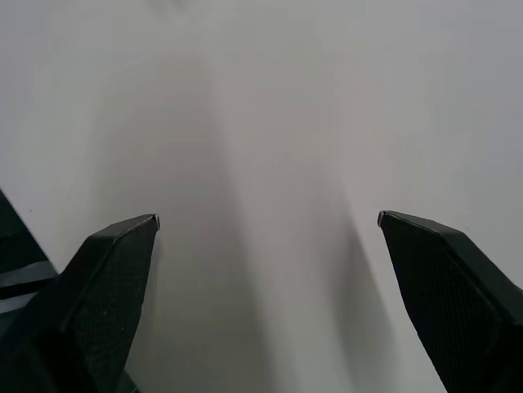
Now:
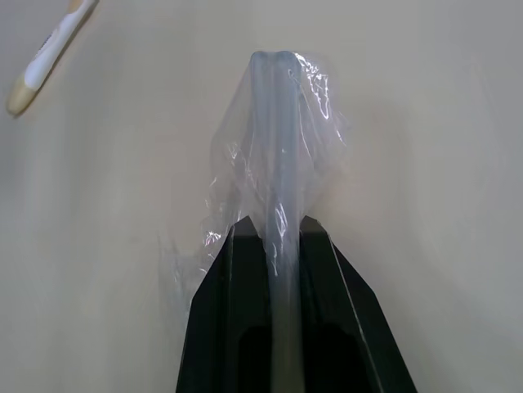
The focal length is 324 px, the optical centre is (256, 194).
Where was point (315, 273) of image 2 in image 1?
on the gripper
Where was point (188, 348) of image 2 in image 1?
on the gripper
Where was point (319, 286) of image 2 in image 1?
on the gripper
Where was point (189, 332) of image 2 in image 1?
on the gripper
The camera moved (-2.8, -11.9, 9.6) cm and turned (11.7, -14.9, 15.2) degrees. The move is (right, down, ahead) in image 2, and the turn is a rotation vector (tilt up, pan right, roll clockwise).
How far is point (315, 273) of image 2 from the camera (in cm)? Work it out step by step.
In image 1: it moves with the camera, so can't triangulate
Depth by eye ≈ 6.6 cm
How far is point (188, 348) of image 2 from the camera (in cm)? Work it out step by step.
In image 1: it moves with the camera, so can't triangulate
Depth by eye ≈ 5.9 cm
